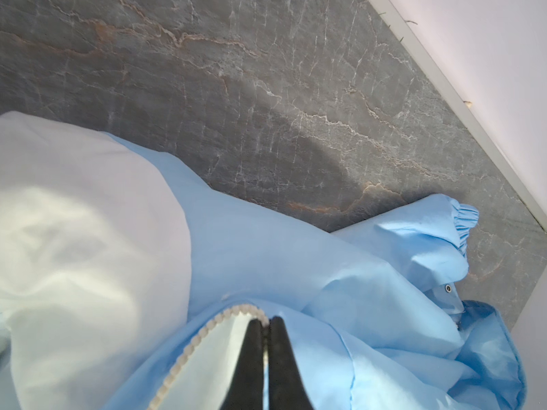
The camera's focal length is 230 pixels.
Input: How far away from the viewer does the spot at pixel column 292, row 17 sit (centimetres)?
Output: 19.4
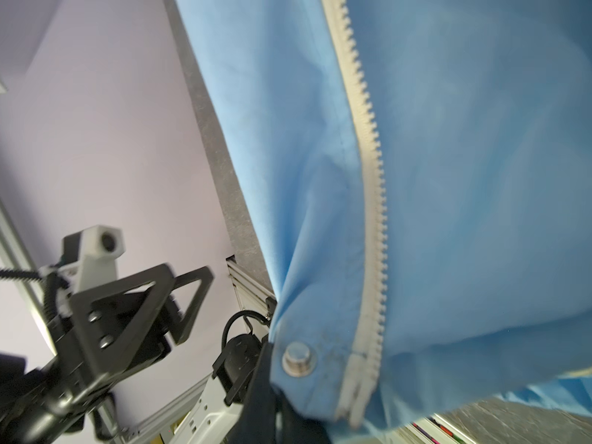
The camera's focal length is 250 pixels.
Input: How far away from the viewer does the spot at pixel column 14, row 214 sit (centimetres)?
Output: 41.6
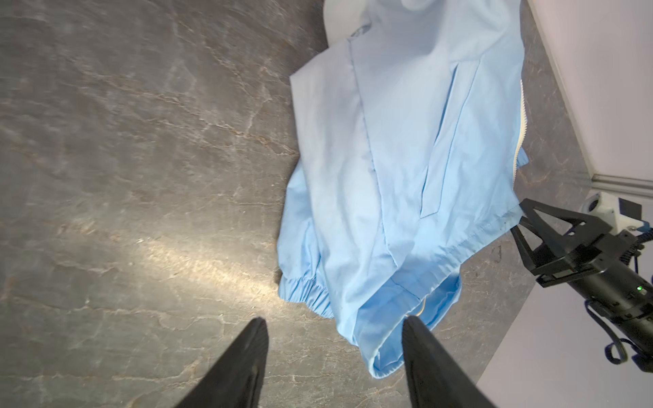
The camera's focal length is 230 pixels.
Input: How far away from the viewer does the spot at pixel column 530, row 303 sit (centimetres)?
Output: 58.0
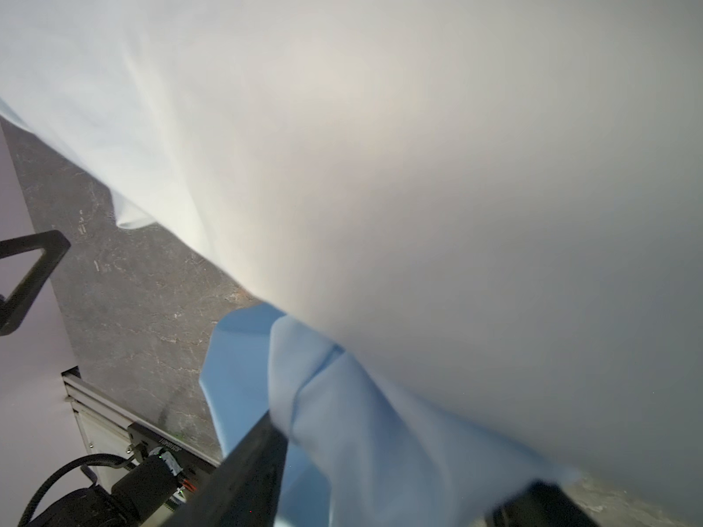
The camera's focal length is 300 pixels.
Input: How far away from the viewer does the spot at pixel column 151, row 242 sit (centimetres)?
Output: 35.6
